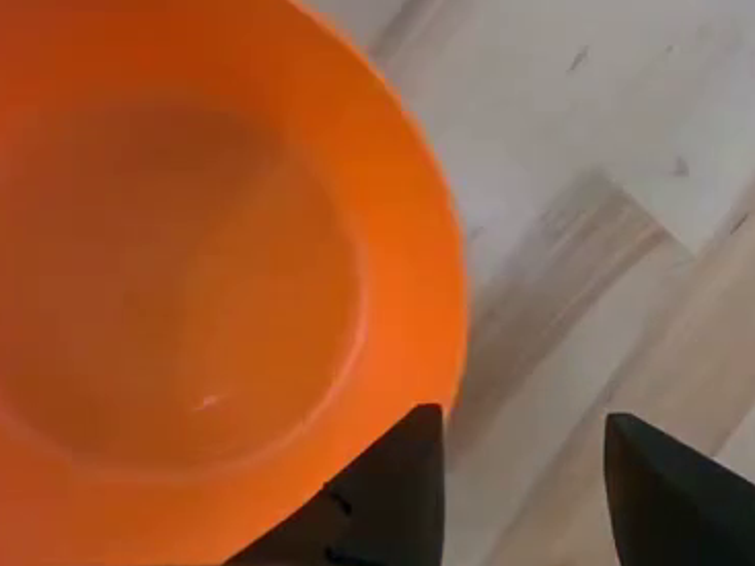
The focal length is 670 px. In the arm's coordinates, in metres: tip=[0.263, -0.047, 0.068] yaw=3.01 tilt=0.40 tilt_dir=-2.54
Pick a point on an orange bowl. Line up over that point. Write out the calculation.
Orange bowl: pixel (118, 274)
Spot straight below the gripper: (433, 373)
Error right in the image ≈ -0.075 m
Error up in the image ≈ 0.026 m
Image right, in the arm's axes = (cos(yaw), sin(yaw)) = (cos(3.01), sin(3.01)) = (-0.991, 0.131)
Image up, in the arm's axes = (-sin(yaw), cos(yaw)) = (-0.131, -0.991)
Move = error right × image right + error up × image up = -0.075 × (-0.991, 0.131) + 0.026 × (-0.131, -0.991) = (0.071, -0.036) m
Target = tip + move = (0.263, -0.047) + (0.071, -0.036) = (0.334, -0.083) m
Length of the move = √(0.071² + (-0.036)²) = 0.080 m
Lined up to begin with (within 0.02 m)? 0.080 ≥ 0.02, so no
